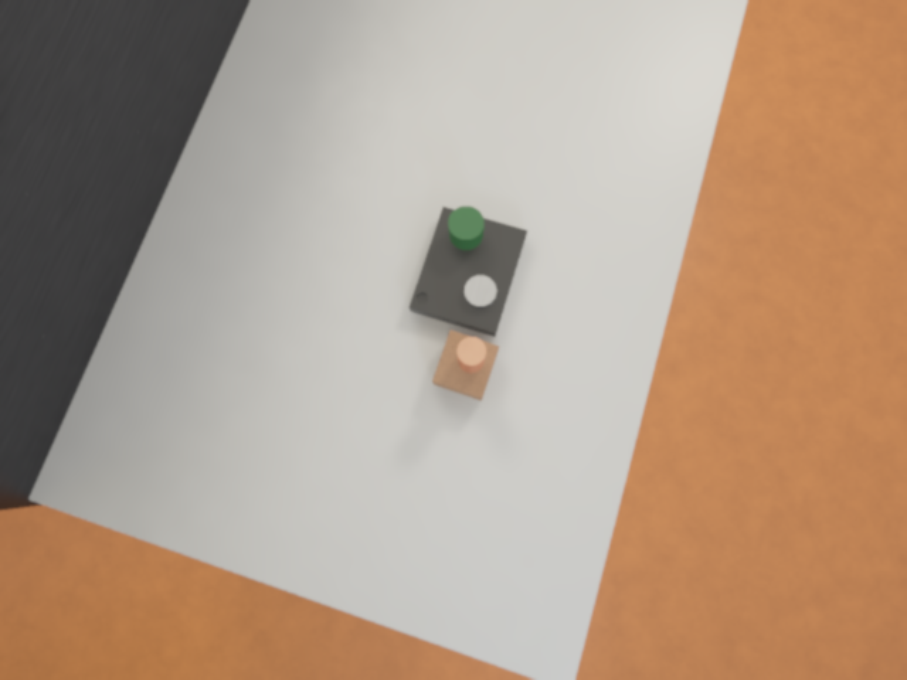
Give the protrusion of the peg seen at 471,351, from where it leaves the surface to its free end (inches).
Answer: ~3 inches.
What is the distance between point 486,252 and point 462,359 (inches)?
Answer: ~7 inches.
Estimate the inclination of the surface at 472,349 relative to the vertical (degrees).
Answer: ~90 degrees.
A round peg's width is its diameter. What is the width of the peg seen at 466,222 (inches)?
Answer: ~2 inches.
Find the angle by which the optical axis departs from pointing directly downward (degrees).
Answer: ~11 degrees.
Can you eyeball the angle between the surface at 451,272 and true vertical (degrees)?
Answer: ~90 degrees.
